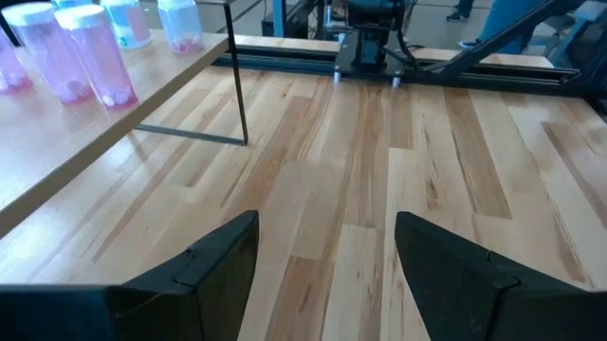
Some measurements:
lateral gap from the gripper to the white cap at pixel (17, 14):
18.4 centimetres left
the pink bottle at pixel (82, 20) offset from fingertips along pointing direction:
10.0 centimetres
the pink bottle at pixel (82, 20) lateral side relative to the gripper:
left
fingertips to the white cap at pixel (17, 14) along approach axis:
10.9 centimetres
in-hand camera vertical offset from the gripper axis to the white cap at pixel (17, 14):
8.2 centimetres up
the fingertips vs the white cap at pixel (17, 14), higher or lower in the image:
lower
